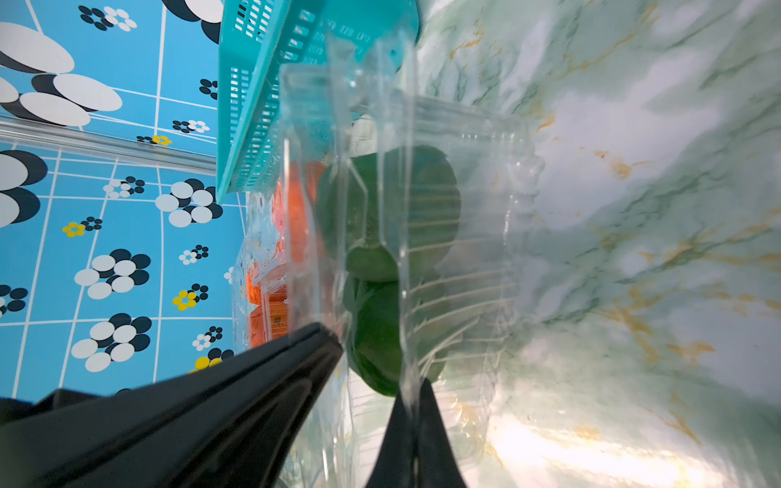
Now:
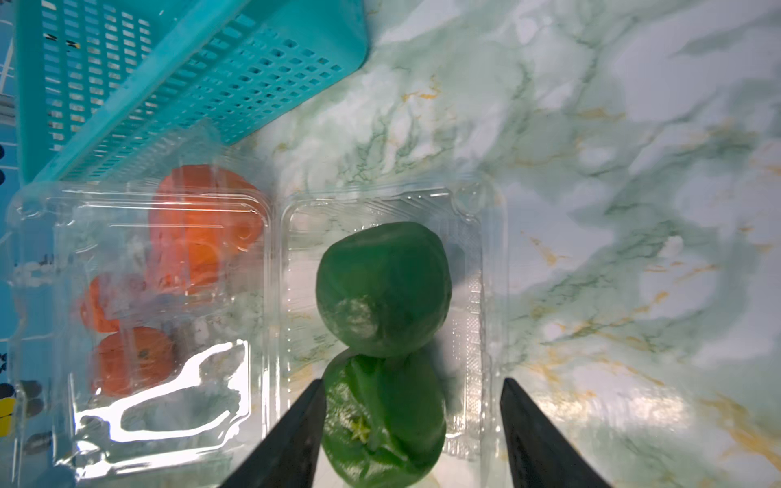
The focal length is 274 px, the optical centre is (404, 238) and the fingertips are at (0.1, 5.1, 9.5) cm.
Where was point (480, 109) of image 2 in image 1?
[525, 31]
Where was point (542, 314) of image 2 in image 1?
[617, 243]
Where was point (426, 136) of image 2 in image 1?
[472, 82]
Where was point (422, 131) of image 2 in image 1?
[469, 79]
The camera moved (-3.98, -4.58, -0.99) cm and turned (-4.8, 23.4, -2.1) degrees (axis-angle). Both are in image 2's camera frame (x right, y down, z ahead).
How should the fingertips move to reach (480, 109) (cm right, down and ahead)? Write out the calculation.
Same point in image 1: (525, 31)
Lens distortion: small
With the camera's turn undone = (525, 31) rotated by (4.8, -23.4, 2.1) degrees = (417, 17)
Parallax in y = 17 - 109 = -92 px
Pixels from centre = 17 - 238 = -221 px
Depth = (focal length * move down - pixels from centre * move ahead) / parallax = (274 * (-4.58) - (-221) * (-0.99)) / (-92) = (-1254.92 - 218.79) / (-92) = -1473.71 / (-92) = 16.0 cm
Right of the camera ~ 4.4 cm
Down from the camera ~ -7.0 cm
Offset = (right, down, depth) - fingertips = (4.4, -7.0, 16.0) - (0.1, 5.1, 9.5) = (4.3, -12.1, 6.5) cm
If I closed now, would that point be between the fingertips? no
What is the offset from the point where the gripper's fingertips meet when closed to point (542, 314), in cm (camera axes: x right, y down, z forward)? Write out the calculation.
Same point in image 1: (617, 243)
Lens distortion: small
With the camera's turn undone = (617, 243) rotated by (4.8, -23.4, 2.1) degrees = (475, 225)
Parallax in y = 225 - 314 = -89 px
Pixels from centre = 225 - 238 = -13 px
Depth = (focal length * move down - pixels from centre * move ahead) / parallax = (274 * (-4.58) - (-13) * (-0.99)) / (-89) = (-1254.92 - 12.87) / (-89) = -1267.79 / (-89) = 14.2 cm
Right of the camera ~ 7.1 cm
Down from the camera ~ 3.7 cm
Offset = (right, down, depth) - fingertips = (7.1, 3.7, 14.2) - (0.1, 5.1, 9.5) = (7.0, -1.4, 4.7) cm
If I closed now, would that point be between the fingertips? no
